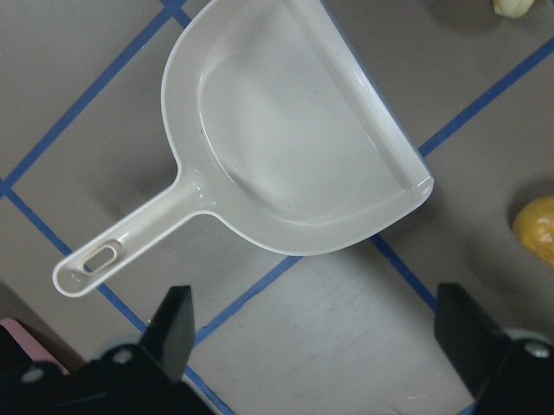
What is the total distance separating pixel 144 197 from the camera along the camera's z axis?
1.259 feet

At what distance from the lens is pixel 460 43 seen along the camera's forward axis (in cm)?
34.8

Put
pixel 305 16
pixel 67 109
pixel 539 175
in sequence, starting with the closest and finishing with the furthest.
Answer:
1. pixel 305 16
2. pixel 539 175
3. pixel 67 109

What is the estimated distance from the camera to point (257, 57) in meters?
0.341

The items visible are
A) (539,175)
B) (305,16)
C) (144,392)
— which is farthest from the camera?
(539,175)

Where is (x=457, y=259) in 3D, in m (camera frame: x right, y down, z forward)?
(0.162, 0.049, 0.366)

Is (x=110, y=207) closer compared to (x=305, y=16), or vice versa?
(x=305, y=16)

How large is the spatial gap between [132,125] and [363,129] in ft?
0.701

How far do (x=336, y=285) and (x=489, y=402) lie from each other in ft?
0.949

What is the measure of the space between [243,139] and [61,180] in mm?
188

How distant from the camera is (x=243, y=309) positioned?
0.386 meters

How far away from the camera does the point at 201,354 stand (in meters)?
0.394

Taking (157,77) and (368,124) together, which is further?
(157,77)

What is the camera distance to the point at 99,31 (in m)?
0.370

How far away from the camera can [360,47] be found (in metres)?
0.352

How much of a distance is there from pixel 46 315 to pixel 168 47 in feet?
0.954

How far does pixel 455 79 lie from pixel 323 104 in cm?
12.0

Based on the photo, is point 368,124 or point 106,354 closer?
point 106,354

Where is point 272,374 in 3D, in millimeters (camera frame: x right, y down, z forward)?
(-8, 165, 391)

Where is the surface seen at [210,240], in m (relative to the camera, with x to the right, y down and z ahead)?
(-0.067, 0.033, 0.382)

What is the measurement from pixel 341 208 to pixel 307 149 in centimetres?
6.0

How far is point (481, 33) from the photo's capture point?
0.345m

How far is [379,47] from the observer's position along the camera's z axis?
0.352m
